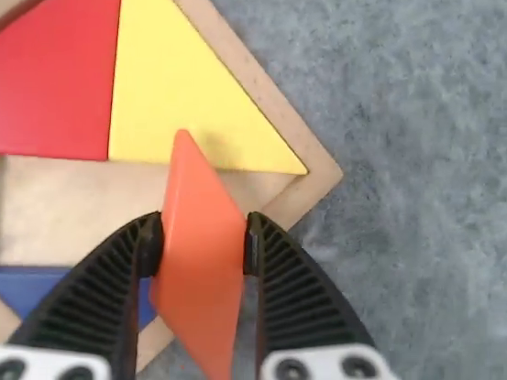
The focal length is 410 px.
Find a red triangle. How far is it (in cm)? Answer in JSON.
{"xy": [38, 96], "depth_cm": 12.7}
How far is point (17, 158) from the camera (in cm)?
13.2
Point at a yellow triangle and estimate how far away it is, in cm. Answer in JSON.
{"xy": [172, 96], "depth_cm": 13.7}
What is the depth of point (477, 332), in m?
0.171
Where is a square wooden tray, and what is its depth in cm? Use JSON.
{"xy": [305, 182], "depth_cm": 14.6}
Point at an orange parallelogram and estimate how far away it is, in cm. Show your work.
Location: (195, 216)
Edges: (162, 249), (244, 260)
Apparent span = √((244 - 162)² + (260 - 249)²) = 83 px
Actual span ≈ 2.6 cm
Depth = focal length × actual span / apparent span = 410 × 2.6 / 83 = 12.8 cm
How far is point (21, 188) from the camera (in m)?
0.132
